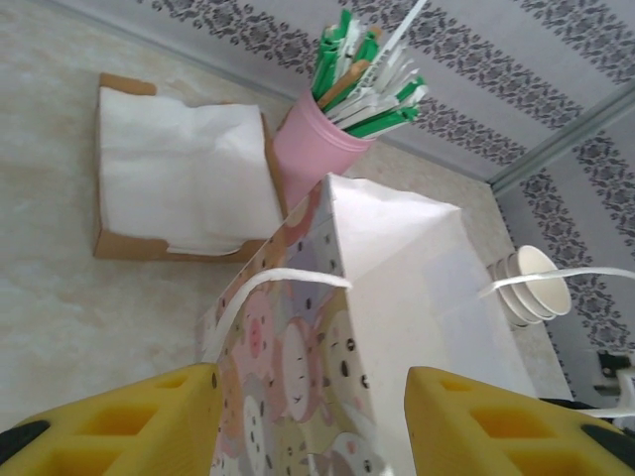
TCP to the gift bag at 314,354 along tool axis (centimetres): 8.7
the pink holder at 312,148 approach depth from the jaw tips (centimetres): 40.7
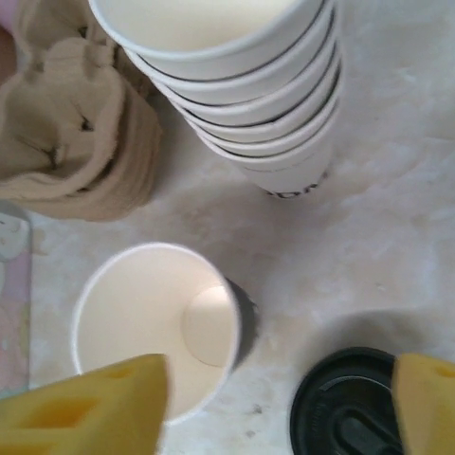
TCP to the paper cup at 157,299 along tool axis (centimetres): 14.3
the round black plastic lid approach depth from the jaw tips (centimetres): 7.5
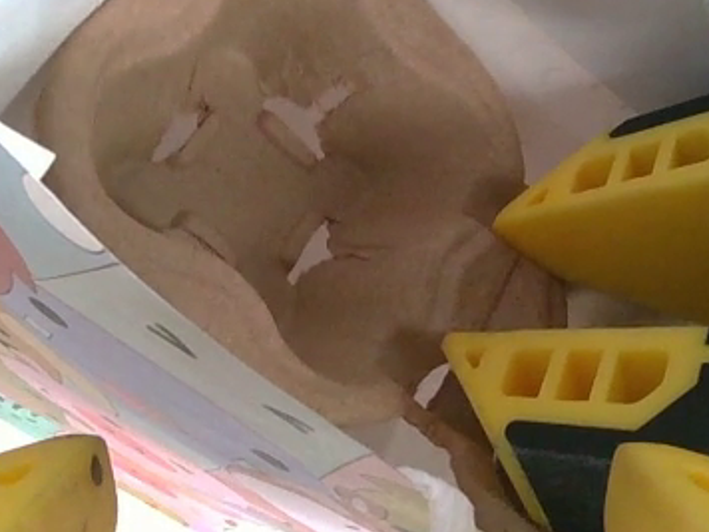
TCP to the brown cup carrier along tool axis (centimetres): 11.2
